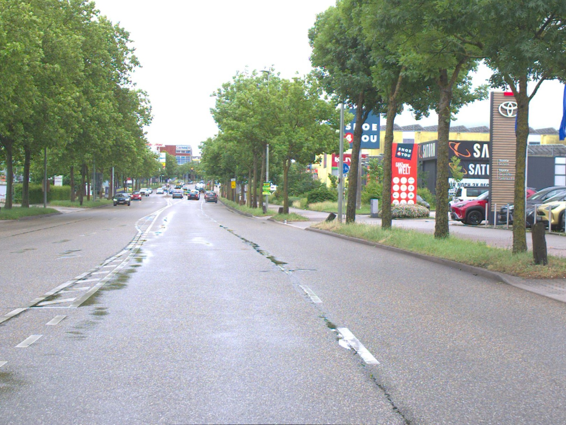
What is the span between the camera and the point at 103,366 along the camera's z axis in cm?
1030

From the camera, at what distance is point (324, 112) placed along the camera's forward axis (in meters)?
67.9

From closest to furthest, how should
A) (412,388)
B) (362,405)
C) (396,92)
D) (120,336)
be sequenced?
(362,405) < (412,388) < (120,336) < (396,92)

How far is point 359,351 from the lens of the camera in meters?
11.7

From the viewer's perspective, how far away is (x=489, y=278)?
20.4 meters

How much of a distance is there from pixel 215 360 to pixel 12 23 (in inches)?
1584

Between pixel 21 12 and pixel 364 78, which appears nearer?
pixel 364 78

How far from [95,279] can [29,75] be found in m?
34.7

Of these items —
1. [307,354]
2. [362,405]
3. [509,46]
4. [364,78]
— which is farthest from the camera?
[364,78]

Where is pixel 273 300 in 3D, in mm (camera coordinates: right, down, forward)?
(-134, 1202, 16727)

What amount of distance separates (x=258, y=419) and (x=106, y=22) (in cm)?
7309

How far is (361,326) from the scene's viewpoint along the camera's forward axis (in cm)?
1364

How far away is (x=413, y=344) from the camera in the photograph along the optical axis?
479 inches

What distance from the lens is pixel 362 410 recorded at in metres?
8.42

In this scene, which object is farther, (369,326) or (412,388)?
(369,326)

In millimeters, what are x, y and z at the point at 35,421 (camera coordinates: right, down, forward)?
(-1615, 1356, 7887)

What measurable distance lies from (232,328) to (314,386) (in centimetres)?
394

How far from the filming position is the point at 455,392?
926cm

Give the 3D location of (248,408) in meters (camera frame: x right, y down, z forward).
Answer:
(-0.25, 1.37, 8.56)

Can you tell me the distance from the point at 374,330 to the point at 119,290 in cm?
578

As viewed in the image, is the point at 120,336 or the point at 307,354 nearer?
the point at 307,354

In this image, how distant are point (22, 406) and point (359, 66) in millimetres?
36312

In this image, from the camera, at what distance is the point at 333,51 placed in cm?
4321
